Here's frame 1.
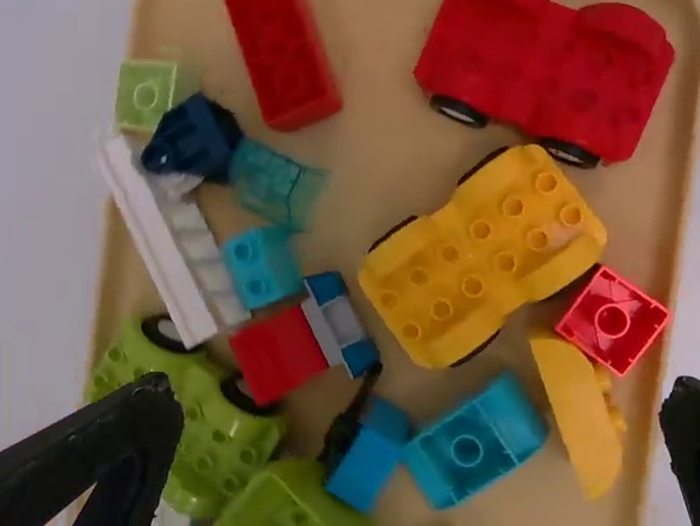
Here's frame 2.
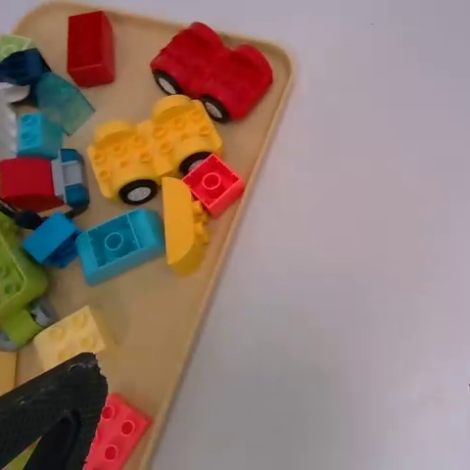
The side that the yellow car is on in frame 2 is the left.
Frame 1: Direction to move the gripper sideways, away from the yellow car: left.
